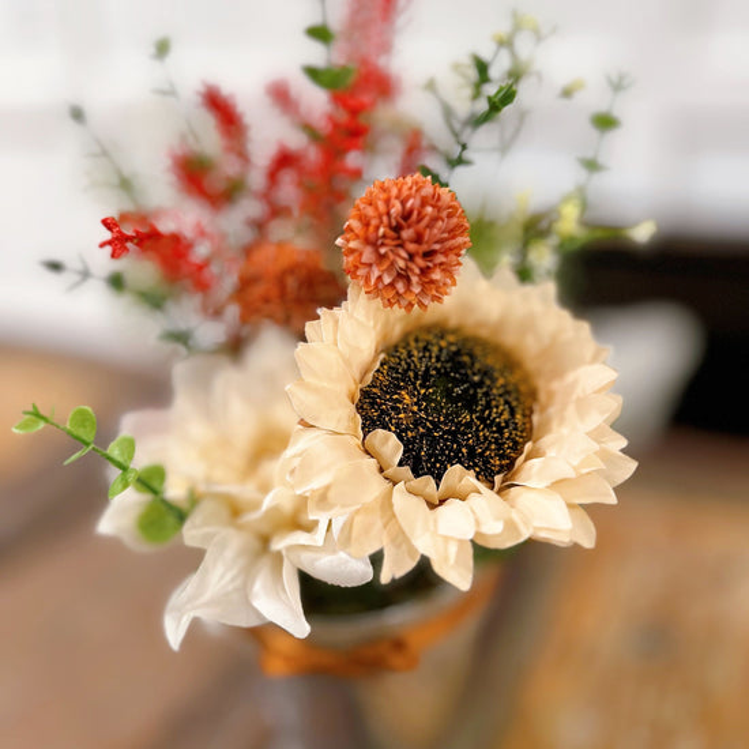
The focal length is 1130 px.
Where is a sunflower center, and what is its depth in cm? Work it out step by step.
Pixel: (450, 403)
Edges: (372, 376), (530, 431)
Size in the image = √((530 - 372)² + (431 - 376)²) = 167 px
Actual size ≈ 5.5 cm
Depth = focal length · actual size / size in the image = 1130 · 5.5 / 167 = 37.2 cm
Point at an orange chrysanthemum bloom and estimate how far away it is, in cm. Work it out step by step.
Pixel: (405, 241)
Edges: (390, 305), (421, 176)
Size in the image = √((421 - 390)² + (305 - 176)²) = 133 px
Actual size ≈ 3.8 cm
Depth = focal length · actual size / size in the image = 1130 · 3.8 / 133 = 32.3 cm
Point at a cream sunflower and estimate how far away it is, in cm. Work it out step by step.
Pixel: (454, 424)
Edges: (293, 437), (617, 413)
Size in the image = √((617 - 293)² + (437 - 413)²) = 325 px
Actual size ≈ 10.4 cm
Depth = focal length · actual size / size in the image = 1130 · 10.4 / 325 = 36.2 cm
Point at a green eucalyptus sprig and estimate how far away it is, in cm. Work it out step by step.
Pixel: (120, 459)
Edges: (33, 403), (183, 524)
Size in the image = √((183 - 33)² + (524 - 403)²) = 193 px
Actual size ≈ 6.5 cm
Depth = focal length · actual size / size in the image = 1130 · 6.5 / 193 = 38.1 cm
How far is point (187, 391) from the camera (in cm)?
44.7
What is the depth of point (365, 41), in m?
0.440
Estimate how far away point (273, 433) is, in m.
0.468
